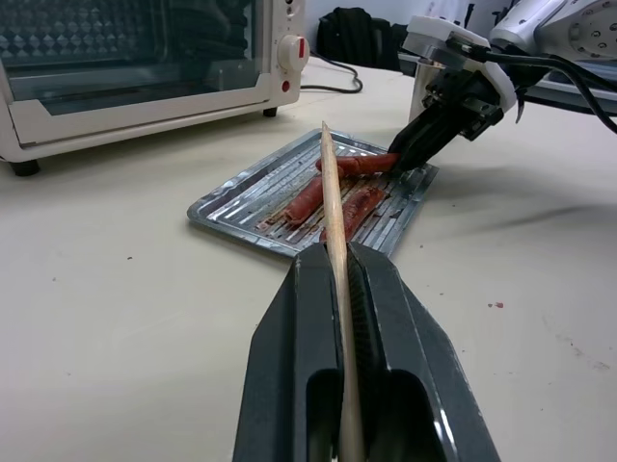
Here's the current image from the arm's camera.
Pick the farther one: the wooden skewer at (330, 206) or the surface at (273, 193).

the surface at (273, 193)

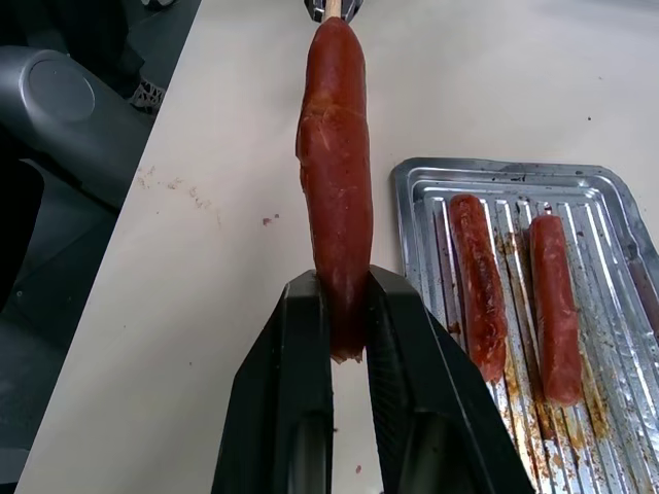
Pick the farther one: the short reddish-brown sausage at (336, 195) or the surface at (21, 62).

the surface at (21, 62)

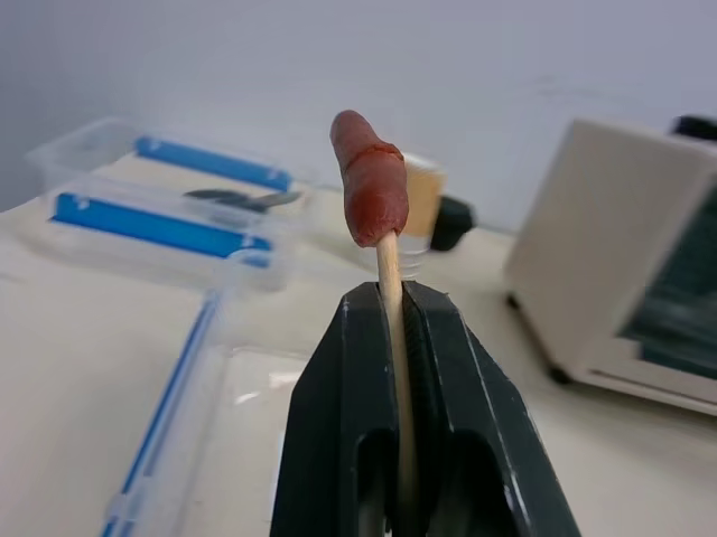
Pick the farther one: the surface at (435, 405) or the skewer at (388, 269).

the skewer at (388, 269)

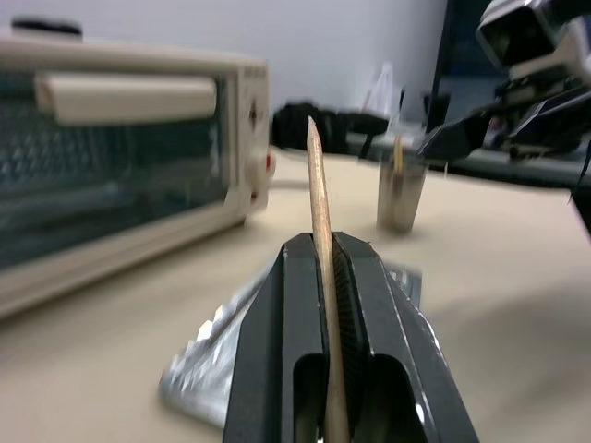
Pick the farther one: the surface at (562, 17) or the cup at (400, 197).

the cup at (400, 197)

